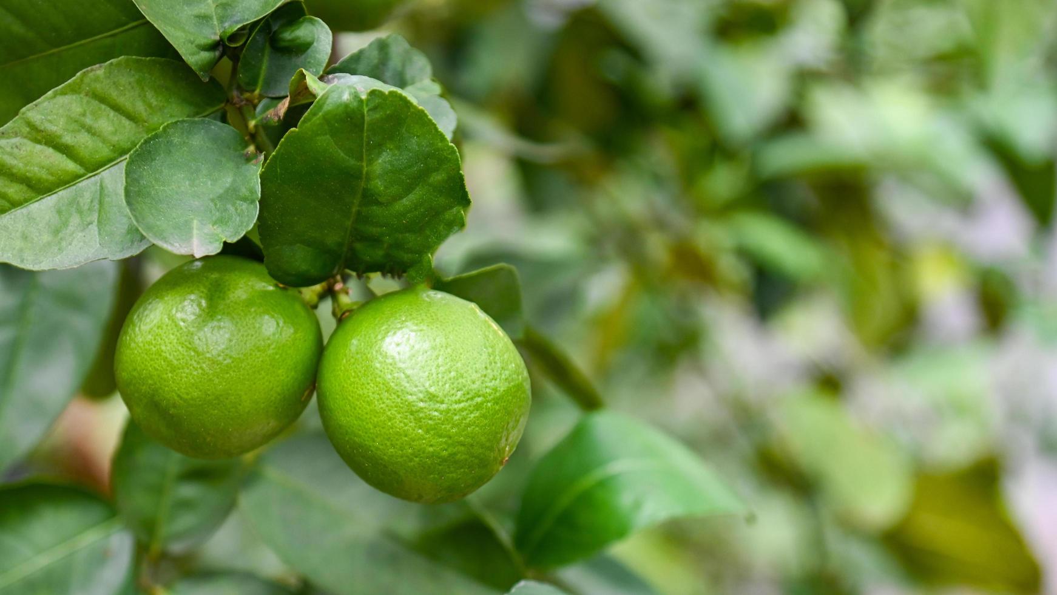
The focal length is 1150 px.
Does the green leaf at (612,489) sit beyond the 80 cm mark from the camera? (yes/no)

No.

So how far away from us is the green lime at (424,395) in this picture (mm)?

245 mm from the camera.

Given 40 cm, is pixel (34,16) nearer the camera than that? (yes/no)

Yes.

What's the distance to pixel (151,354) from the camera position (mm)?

Around 245 mm.

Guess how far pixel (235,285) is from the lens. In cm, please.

Somewhere near 25.1 cm.

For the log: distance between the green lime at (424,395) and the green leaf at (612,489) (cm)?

Looks like 11.5 cm.

